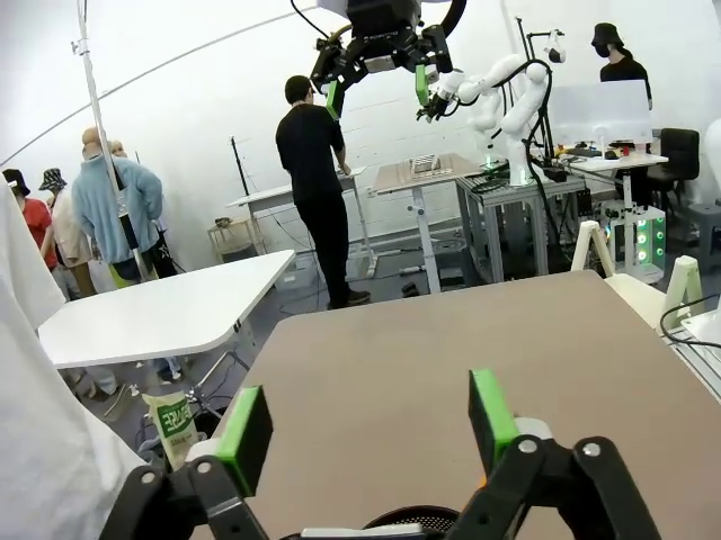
So how much further back is the surface at <686, 234> than the surface at <687, 339>, then? A rough figure will do. Use a full sentence.
=> The additional distance from the camera to the surface at <686, 234>, beyond the surface at <687, 339>, is 7 feet.
Find the distance between the surface at <204, 388> and the camera. A rough figure will do. Use a full sentence.
=> From the viewpoint of this photo, the surface at <204, 388> is 8 feet away.
camera to the surface at <526, 478> longer than camera to the surface at <230, 46>? Reply YES or NO.
=> NO
